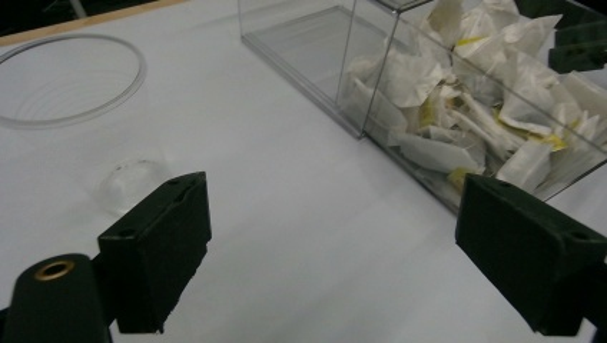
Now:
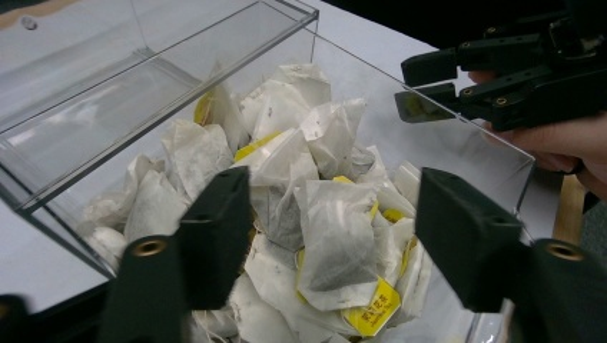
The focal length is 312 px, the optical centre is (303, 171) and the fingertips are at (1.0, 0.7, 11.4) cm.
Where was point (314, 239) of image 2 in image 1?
[516, 87]
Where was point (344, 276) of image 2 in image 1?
[531, 116]
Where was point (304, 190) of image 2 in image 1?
[513, 58]
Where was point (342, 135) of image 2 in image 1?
[536, 39]
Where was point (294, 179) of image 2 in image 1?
[495, 62]
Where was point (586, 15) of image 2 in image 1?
out of view
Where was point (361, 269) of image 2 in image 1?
[543, 116]
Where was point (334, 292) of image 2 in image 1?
[524, 123]
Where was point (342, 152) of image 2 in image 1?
[531, 52]
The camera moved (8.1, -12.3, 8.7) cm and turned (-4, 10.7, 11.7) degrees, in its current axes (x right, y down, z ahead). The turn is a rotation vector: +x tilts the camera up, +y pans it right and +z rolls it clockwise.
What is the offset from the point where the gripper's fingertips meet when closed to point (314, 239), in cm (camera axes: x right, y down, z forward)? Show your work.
In image 1: (516, 87)
Lens distortion: small
With the camera's turn undone = (516, 87) rotated by (4, -10.7, -11.7) degrees = (423, 39)
Shift in y = 39 - 239 = -200 px
Pixels from centre = 39 - 171 = -132 px
Depth = (focal length × move down - pixels from centre × move ahead) / shift = (312 × (-12.3) - (-132) × 8.7) / (-200) = (-3837.6 - (-1148.4)) / (-200) = -2689.2 / (-200) = 13.4 cm
Right of the camera = (x - centre x) × depth / focal length = (314 - 303) × 13.4 / 312 = 0.5 cm
Down from the camera = (y - centre y) × depth / focal length = (239 - 171) × 13.4 / 312 = 2.9 cm
From the fingertips = (right, down, depth) - fingertips = (0.5, 2.9, 13.4) - (1.0, 0.7, 11.4) = (-0.5, 2.2, 2.0) cm
Between the fingers? no
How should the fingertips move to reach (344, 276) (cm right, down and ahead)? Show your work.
In image 1: (531, 116)
Lens distortion: small
With the camera's turn undone = (531, 116) rotated by (4, -10.7, -11.7) degrees = (439, 64)
Shift in y = 64 - 276 = -212 px
Pixels from centre = 64 - 171 = -107 px
Depth = (focal length × move down - pixels from centre × move ahead) / shift = (312 × (-12.3) - (-107) × 8.7) / (-212) = (-3837.6 - (-930.9)) / (-212) = -2906.7 / (-212) = 13.7 cm
Right of the camera = (x - centre x) × depth / focal length = (344 - 303) × 13.7 / 312 = 1.8 cm
Down from the camera = (y - centre y) × depth / focal length = (276 - 171) × 13.7 / 312 = 4.6 cm
From the fingertips = (right, down, depth) - fingertips = (1.8, 4.6, 13.7) - (1.0, 0.7, 11.4) = (0.8, 3.9, 2.3) cm
Between the fingers? no
